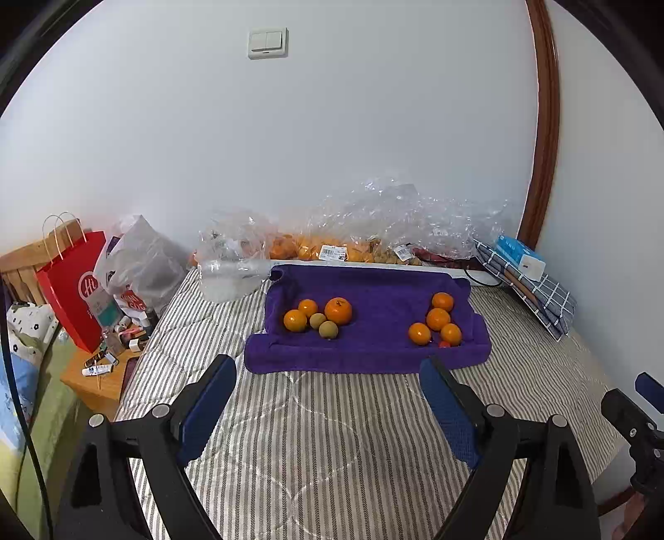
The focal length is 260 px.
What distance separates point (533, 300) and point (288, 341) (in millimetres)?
495

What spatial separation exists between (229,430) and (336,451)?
0.124 metres

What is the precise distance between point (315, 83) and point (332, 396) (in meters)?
0.603

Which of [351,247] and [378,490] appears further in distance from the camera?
[351,247]

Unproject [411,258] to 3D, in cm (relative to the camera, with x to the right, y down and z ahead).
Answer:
(18.3, -6.6, 54.3)

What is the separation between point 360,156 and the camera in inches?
21.03

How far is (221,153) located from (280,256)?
291 mm

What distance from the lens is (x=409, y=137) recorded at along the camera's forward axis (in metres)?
0.511

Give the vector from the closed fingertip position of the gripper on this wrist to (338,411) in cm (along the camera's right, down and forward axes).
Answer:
(1.2, 11.2, 14.9)

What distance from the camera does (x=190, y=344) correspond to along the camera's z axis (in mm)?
348

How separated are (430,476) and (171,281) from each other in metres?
0.656

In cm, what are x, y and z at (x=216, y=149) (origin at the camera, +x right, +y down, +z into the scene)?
(-26.2, -32.4, 49.1)

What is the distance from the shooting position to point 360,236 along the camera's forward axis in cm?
58.1

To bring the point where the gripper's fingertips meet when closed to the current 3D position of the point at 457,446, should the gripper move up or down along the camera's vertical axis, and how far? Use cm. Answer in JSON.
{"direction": "down", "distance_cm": 2.0}

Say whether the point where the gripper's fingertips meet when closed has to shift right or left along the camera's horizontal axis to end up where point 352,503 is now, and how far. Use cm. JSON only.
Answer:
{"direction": "right", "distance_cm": 2.4}

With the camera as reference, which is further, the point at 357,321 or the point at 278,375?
the point at 357,321

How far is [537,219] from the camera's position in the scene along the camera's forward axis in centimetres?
58.5

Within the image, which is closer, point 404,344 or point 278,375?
point 278,375

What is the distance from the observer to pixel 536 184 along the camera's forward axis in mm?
543

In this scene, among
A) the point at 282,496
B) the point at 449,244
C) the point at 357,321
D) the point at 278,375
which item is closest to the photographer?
the point at 282,496

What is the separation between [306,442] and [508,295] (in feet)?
1.784

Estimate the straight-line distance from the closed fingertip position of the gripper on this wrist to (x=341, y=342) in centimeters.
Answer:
24.3

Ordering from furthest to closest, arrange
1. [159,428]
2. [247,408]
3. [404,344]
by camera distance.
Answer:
[404,344] > [247,408] > [159,428]

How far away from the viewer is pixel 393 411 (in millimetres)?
280

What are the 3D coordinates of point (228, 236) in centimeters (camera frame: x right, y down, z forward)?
(-17.9, -9.3, 42.9)

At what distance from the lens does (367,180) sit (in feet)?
1.857

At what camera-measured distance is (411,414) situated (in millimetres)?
274
